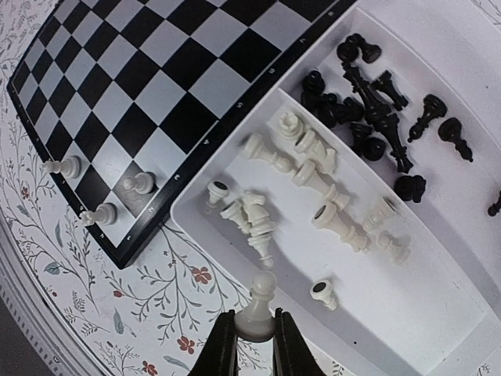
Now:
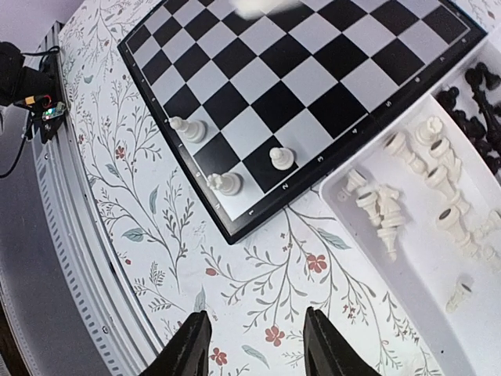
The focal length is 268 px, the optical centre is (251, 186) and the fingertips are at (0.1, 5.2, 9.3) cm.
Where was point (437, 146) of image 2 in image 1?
[300, 139]
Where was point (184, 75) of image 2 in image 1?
[57, 111]
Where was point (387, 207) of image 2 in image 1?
[253, 214]
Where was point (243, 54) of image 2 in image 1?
[101, 80]
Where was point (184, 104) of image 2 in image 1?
[60, 141]
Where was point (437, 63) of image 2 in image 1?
[298, 47]
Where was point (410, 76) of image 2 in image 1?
[264, 68]
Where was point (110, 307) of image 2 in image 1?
[54, 337]
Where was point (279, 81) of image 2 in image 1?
[132, 104]
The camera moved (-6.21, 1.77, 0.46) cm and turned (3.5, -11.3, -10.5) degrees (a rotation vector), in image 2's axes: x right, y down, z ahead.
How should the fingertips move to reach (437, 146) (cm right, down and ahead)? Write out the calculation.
Same point in image 1: (300, 139)
Lens distortion: too large to triangulate
Depth ~ 15.4 cm
Right of the camera ~ 12.9 cm
Down from the camera ~ -2.8 cm
From the fingertips = (right, down, depth) - fingertips = (12.9, -2.8, 15.4) - (0.1, 5.2, 9.3) = (12.8, -8.0, 6.1) cm
If I closed now, would that point be between the fingertips? no
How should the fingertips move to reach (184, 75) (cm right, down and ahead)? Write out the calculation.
Same point in image 1: (57, 111)
Lens distortion: too large to triangulate
Depth ~ 22.8 cm
Right of the camera ~ -6.2 cm
Down from the camera ~ -10.3 cm
From the fingertips = (right, down, depth) - fingertips = (-6.2, -10.3, 22.8) - (0.1, 5.2, 9.3) = (-6.3, -15.5, 13.5) cm
If I closed now, would that point be between the fingertips? no
